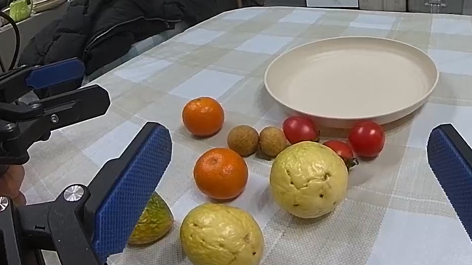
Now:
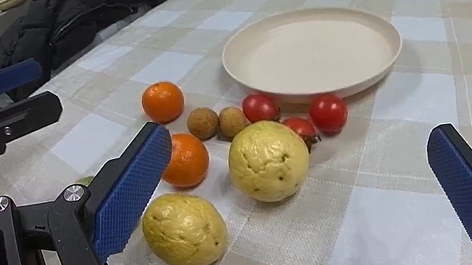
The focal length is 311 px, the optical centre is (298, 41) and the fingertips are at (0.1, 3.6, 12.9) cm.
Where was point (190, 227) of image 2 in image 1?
[231, 236]
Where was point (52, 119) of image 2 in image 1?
[98, 112]
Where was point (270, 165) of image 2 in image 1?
[313, 182]
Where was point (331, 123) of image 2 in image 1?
[368, 148]
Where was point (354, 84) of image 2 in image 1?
[391, 112]
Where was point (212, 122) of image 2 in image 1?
[253, 140]
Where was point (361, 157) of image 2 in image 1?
[395, 182]
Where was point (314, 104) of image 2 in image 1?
[353, 129]
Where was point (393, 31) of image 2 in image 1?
[430, 63]
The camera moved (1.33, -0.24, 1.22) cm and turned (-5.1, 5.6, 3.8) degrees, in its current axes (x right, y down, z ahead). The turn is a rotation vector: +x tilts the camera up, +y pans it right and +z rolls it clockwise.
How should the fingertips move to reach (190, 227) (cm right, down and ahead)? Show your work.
Match in image 1: (231, 236)
Lens distortion: too large to triangulate
Estimated depth ≈ 13.9 cm
Right of the camera ≈ -5.9 cm
Down from the camera ≈ 10.1 cm
From the fingertips = (right, down, depth) - fingertips = (-5.9, 10.1, 13.9) - (0.1, 3.6, 12.9) = (-6.0, 6.5, 1.0) cm
Is that point where the fingertips would close? no
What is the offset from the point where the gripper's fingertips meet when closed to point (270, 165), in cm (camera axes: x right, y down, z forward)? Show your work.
Match in image 1: (313, 182)
Lens distortion: too large to triangulate
Estimated depth ≈ 17.7 cm
Right of the camera ≈ -1.7 cm
Down from the camera ≈ 7.5 cm
From the fingertips = (right, down, depth) - fingertips = (-1.7, 7.5, 17.7) - (0.1, 3.6, 12.9) = (-1.8, 3.9, 4.8) cm
Is that point where the fingertips would close? no
